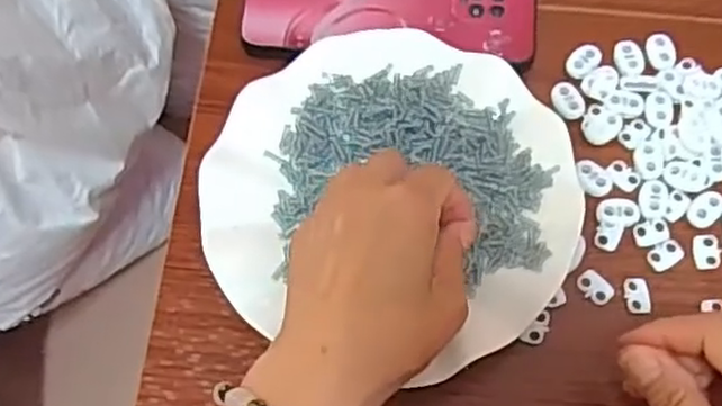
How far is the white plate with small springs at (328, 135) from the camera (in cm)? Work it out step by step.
Endpoints: (199, 209), (584, 209)
Physical size: about 19.5 cm
Apparent size = 584 - 199 = 385 px
Focal length: about 780 px
Distance = focal length * physical size / apparent size = 780 * 19.5 / 385 = 39.5 cm
